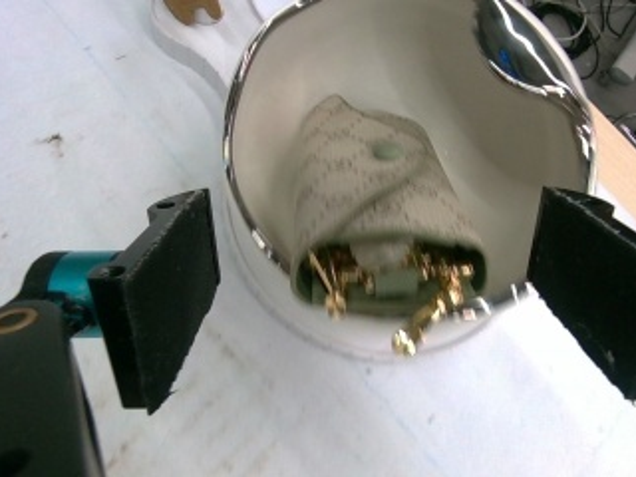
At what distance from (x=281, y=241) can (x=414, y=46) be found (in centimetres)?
9.0

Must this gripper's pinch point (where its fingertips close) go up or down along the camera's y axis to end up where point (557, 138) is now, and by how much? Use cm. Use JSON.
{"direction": "up", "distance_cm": 3.9}

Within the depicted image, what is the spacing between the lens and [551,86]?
13.0 centimetres

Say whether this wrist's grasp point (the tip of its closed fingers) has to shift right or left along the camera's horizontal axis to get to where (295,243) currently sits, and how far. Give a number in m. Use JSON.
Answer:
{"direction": "left", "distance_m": 0.022}

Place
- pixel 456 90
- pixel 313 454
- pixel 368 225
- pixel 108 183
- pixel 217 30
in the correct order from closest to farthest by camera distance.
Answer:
pixel 368 225
pixel 456 90
pixel 313 454
pixel 108 183
pixel 217 30

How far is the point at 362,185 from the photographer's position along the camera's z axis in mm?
140

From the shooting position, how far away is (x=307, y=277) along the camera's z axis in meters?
0.14

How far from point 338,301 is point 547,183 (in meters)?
0.08

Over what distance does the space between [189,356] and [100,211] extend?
81 mm

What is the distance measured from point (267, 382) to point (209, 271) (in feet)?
0.36

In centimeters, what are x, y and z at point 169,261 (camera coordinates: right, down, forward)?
(-2.8, 0.4, 8.4)

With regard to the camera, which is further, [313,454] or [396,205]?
[313,454]

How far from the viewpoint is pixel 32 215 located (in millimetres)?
202

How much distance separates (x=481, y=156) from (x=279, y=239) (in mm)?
82

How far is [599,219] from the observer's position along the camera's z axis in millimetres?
83

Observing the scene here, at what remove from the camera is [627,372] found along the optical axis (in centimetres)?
7.6

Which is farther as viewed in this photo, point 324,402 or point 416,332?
point 324,402

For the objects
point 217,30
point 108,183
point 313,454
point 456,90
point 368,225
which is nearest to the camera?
point 368,225

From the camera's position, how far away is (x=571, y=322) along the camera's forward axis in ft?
0.29

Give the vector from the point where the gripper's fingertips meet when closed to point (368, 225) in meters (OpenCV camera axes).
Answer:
(0.001, -0.010, 0.017)

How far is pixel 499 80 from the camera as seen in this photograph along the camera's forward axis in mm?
142

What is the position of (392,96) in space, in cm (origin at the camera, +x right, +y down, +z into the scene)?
(3.0, -5.7, 17.3)

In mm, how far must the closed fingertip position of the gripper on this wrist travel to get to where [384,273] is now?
22

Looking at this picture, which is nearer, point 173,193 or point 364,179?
point 364,179

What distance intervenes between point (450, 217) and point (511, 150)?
0.04 m

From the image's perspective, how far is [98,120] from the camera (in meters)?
0.22

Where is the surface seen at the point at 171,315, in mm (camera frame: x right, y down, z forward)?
(-28, 15, 85)
